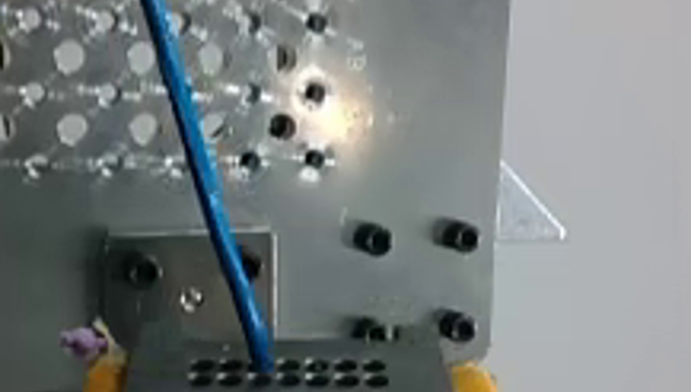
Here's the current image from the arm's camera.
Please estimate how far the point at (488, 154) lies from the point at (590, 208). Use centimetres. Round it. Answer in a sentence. The point at (488, 154) and the point at (590, 208) sit about 6 cm from each other.
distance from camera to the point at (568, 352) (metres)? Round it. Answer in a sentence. In this image, the depth of the point at (568, 352) is roughly 0.36 m.
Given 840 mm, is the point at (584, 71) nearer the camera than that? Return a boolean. true
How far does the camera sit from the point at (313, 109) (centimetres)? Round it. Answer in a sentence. The z-distance from the camera to the point at (313, 109) is 29 cm.
